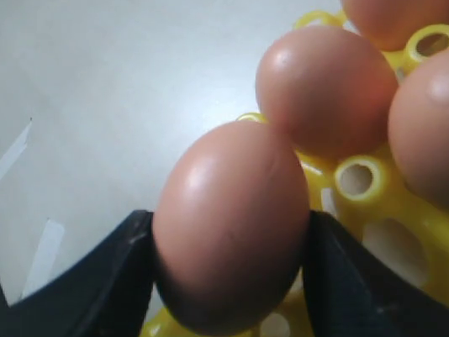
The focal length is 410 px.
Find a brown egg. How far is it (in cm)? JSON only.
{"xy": [230, 218], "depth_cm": 9.4}
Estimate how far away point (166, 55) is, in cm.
28.0
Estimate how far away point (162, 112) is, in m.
0.256
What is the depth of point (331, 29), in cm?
12.7
